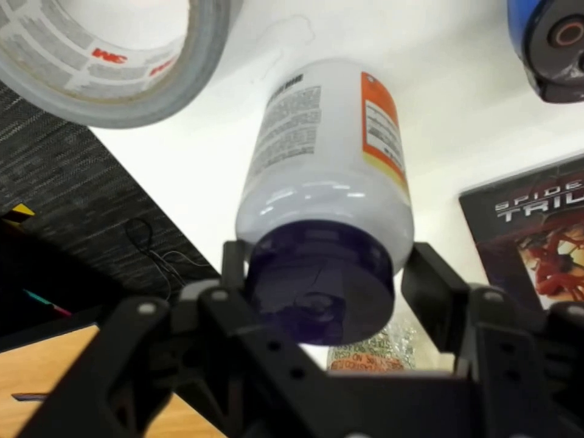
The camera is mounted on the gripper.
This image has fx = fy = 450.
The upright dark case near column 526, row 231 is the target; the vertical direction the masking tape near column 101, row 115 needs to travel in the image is down.
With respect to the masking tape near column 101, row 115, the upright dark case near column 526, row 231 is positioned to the right in the frame.
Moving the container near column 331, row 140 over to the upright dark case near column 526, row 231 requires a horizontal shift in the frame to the right.
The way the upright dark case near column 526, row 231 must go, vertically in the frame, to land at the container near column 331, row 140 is up.
